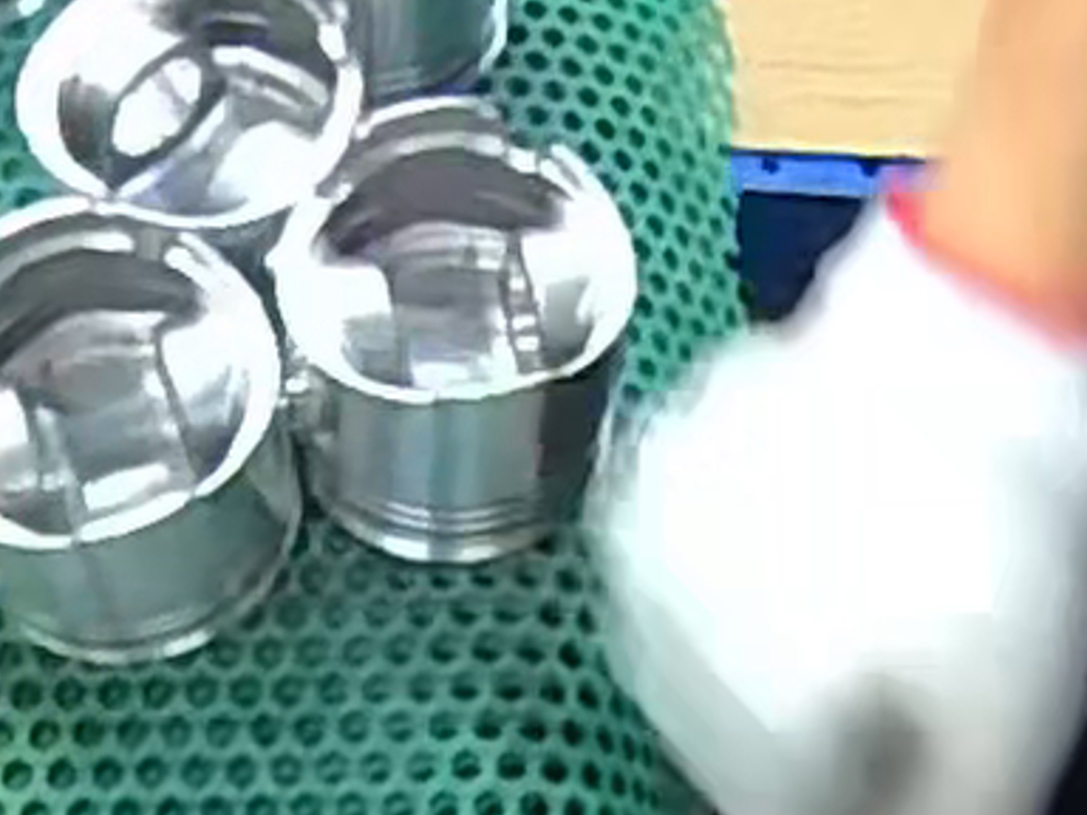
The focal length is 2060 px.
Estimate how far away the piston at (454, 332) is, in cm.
56.6
